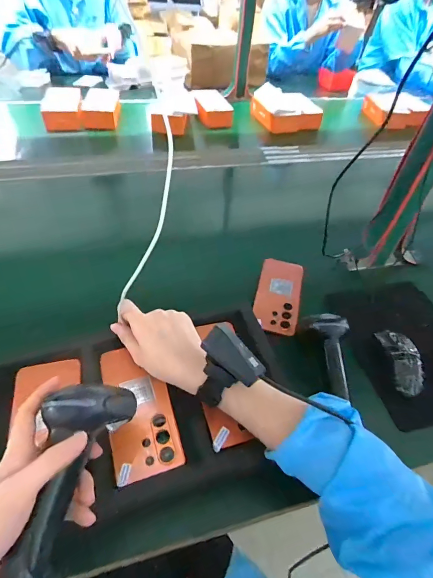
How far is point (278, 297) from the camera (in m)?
0.60
